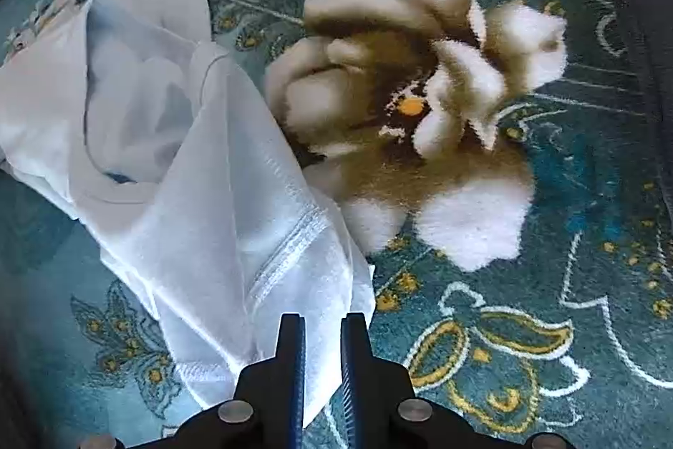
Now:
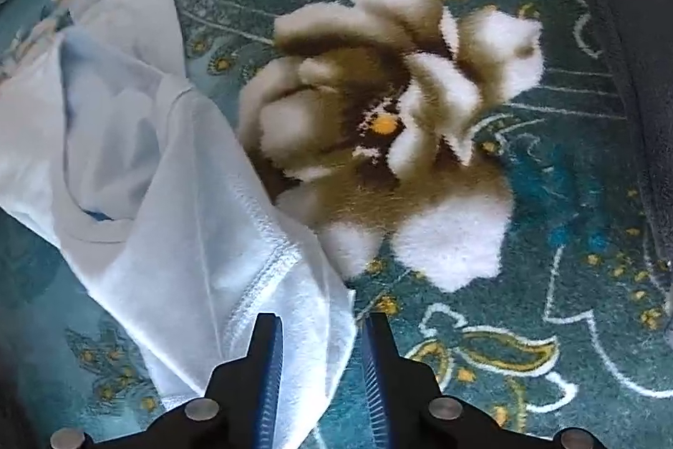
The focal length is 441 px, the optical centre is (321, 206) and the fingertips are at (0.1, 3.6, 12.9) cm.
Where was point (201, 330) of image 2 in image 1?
[223, 291]
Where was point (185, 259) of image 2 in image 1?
[215, 218]
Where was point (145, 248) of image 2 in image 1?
[172, 206]
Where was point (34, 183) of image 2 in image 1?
[51, 143]
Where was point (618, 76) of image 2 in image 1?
[639, 74]
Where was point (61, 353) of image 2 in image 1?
[66, 322]
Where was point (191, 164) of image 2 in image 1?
[223, 127]
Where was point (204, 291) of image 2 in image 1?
[233, 250]
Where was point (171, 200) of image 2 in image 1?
[203, 160]
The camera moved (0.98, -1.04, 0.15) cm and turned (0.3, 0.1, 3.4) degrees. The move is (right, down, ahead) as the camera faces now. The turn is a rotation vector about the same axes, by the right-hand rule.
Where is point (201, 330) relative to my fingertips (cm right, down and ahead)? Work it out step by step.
Match in image 1: (223, 291)
Lens distortion: too large to triangulate
Depth: about 14.2 cm
Right of the camera: about -4.1 cm
Down from the camera: about 4.2 cm
From the fingertips = (right, down, depth) - fingertips = (-4.1, 4.2, 14.2) - (0.1, 3.6, 12.9) = (-4.2, 0.6, 1.3) cm
Would the fingertips close on that exact spot? maybe
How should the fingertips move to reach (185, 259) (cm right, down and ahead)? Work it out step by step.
Match in image 1: (215, 218)
Lens distortion: small
Corrected for the turn = (215, 218) rotated by (-0.3, -0.1, -3.4) degrees = (215, 227)
Parallax in y = 227 - 259 = -32 px
Pixels from centre = 227 - 206 = 21 px
Depth = (focal length * move down - pixels from centre * move ahead) / parallax = (441 * (-1.04) - 21 * 0.15) / (-32) = (-458.64 - 3.15) / (-32) = -461.79 / (-32) = 14.4 cm
Right of the camera: about -4.6 cm
Down from the camera: about 1.8 cm
From the fingertips = (right, down, depth) - fingertips = (-4.6, 1.8, 14.4) - (0.1, 3.6, 12.9) = (-4.7, -1.8, 1.5) cm
Would the fingertips close on that exact spot? no
